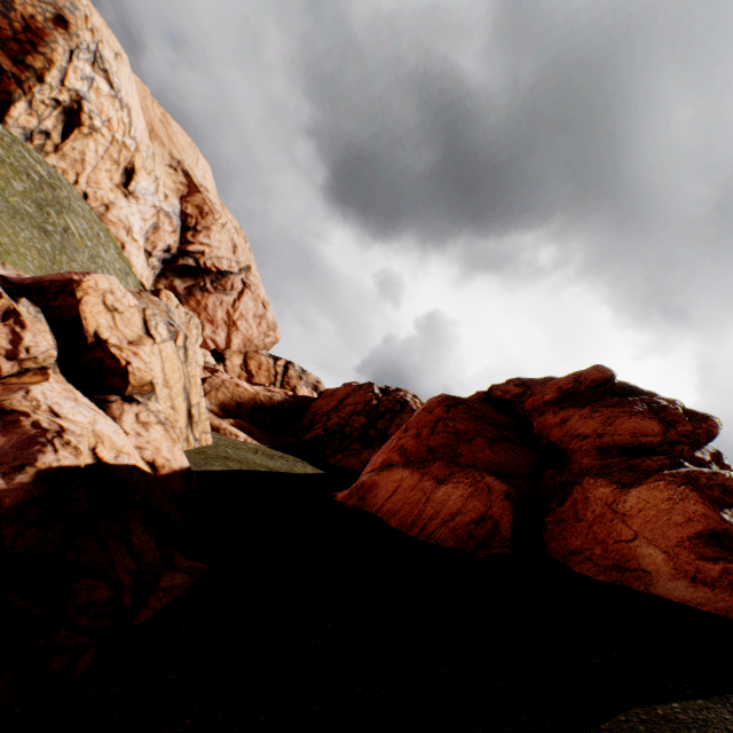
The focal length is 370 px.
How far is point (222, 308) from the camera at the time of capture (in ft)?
193

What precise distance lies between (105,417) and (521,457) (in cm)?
1368

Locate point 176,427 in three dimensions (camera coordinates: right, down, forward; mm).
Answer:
(-9196, 2973, 17781)

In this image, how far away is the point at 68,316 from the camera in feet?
43.1

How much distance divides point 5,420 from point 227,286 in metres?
53.9

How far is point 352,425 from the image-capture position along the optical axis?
31891 millimetres

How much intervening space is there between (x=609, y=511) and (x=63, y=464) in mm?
12516

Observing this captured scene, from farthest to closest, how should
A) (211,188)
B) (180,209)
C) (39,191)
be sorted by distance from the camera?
(211,188) → (180,209) → (39,191)

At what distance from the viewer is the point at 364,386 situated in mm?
37625

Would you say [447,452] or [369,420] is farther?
[369,420]

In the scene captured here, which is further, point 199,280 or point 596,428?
point 199,280

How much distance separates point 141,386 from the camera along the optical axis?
14758 millimetres

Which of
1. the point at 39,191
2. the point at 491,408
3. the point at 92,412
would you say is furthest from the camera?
the point at 39,191

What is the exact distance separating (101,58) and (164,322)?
102 ft

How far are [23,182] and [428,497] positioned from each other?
33958 millimetres

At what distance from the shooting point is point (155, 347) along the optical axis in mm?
16078

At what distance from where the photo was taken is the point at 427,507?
11578 millimetres

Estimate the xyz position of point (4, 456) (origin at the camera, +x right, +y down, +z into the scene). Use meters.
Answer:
(-7.60, 1.89, 7.69)

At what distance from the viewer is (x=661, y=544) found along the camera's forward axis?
750cm

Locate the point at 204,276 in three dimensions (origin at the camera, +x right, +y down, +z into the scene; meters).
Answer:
(-24.83, -13.78, 56.16)

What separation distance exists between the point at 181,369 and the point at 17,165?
22.7 meters

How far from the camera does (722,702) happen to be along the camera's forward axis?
4.23 m

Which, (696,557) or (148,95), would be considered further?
(148,95)
